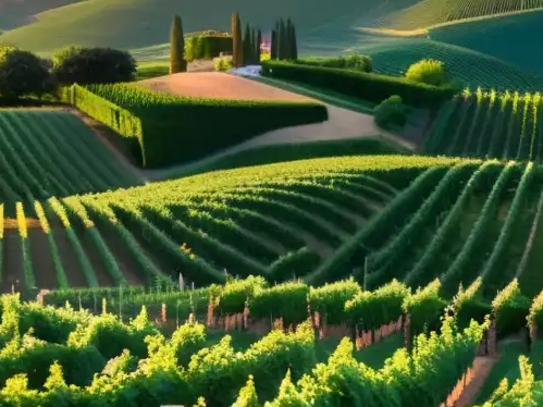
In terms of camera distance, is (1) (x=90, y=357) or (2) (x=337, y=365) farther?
(1) (x=90, y=357)

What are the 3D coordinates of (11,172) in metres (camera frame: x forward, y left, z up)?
(66.71, 14.76, 1.78)

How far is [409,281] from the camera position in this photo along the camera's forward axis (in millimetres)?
46606

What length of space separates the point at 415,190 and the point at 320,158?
54.1ft

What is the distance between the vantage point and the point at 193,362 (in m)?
21.5

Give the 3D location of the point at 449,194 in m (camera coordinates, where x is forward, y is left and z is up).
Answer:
(57.43, -8.96, 0.46)

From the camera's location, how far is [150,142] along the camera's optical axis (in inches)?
2931

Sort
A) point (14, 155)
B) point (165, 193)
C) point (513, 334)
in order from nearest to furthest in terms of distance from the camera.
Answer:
point (513, 334), point (165, 193), point (14, 155)

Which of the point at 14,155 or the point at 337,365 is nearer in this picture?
the point at 337,365

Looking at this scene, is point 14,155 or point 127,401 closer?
point 127,401

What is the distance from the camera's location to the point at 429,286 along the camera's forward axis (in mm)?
40837

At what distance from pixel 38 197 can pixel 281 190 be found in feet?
49.9

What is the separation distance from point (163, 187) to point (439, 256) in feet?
60.6

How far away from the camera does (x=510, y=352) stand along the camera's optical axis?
123 feet

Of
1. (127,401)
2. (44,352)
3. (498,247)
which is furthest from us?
(498,247)

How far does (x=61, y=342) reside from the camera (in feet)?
94.4

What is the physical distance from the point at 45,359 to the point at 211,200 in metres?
31.8

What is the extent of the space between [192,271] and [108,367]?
80.1ft

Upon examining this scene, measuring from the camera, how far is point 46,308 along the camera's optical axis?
32596mm

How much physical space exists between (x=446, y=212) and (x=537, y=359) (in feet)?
66.5

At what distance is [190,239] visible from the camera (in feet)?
165

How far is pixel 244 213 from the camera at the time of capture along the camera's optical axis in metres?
52.8

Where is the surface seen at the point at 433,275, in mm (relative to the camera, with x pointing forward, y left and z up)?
(47902, -6776, -3029)
